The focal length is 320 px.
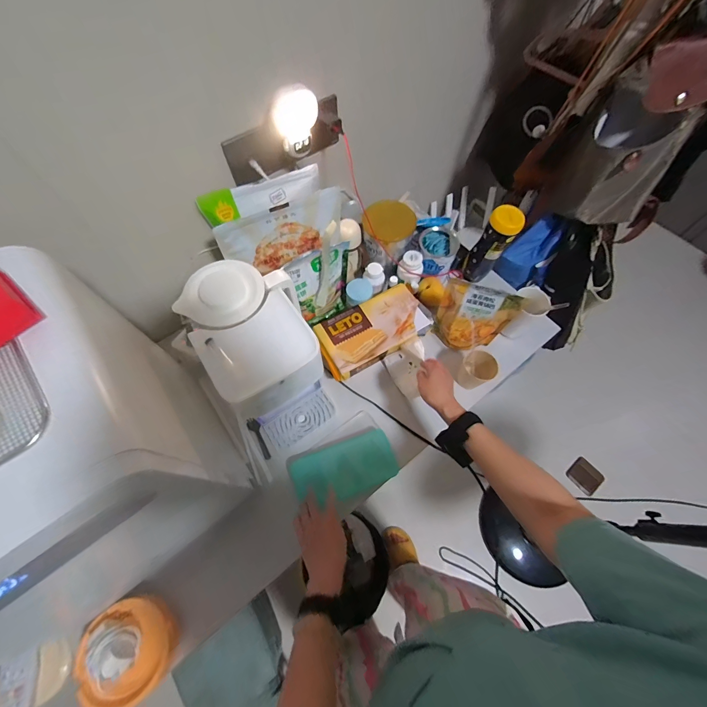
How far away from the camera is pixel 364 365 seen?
0.737m

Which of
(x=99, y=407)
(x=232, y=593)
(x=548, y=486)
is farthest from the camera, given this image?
(x=232, y=593)

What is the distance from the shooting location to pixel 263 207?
0.643 metres

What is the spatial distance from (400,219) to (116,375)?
61.8 cm

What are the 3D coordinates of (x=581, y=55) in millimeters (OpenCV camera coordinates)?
(543, -711, 763)

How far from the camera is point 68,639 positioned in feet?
1.770

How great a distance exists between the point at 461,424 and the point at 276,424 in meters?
0.379

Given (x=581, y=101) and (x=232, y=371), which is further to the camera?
(x=581, y=101)

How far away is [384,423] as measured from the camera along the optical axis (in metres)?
0.702

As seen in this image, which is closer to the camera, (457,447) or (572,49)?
(457,447)

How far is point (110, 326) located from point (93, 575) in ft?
1.310

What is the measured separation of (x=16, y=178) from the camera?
620 millimetres

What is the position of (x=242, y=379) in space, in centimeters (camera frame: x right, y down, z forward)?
(-15.4, 3.6, 44.5)

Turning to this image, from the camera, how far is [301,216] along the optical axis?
2.209ft

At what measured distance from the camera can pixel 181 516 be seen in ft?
1.667

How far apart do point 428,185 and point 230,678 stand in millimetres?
1551

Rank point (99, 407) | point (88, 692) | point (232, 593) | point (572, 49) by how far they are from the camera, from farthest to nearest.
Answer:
point (572, 49)
point (232, 593)
point (88, 692)
point (99, 407)

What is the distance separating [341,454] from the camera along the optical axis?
0.664 meters

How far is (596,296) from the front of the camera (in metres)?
1.010

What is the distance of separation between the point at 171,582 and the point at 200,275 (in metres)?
0.553

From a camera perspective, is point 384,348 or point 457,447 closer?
point 457,447

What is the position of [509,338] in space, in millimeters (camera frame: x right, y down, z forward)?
(395, -38, 811)

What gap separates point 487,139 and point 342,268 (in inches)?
25.84
